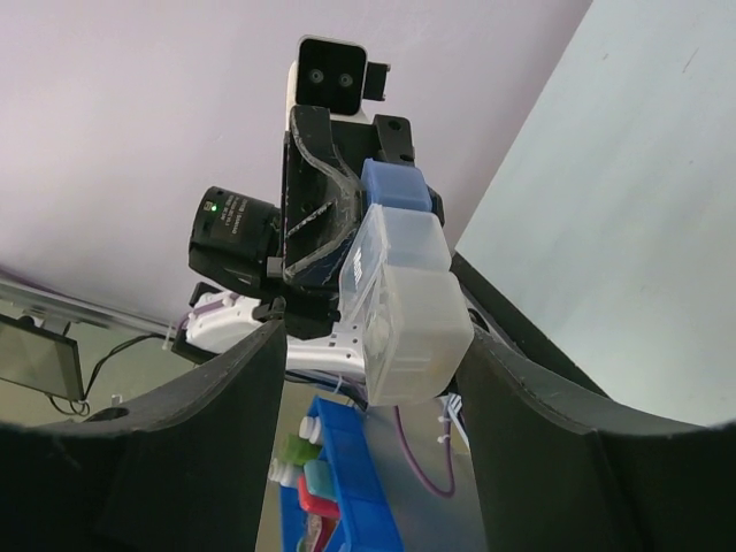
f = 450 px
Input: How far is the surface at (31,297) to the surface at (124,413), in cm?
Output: about 77.3 centimeters
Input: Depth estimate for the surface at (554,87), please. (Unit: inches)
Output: about 25.4 inches
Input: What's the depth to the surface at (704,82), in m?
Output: about 0.423 meters
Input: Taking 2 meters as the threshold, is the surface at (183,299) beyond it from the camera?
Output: no
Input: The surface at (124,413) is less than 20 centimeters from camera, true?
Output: yes
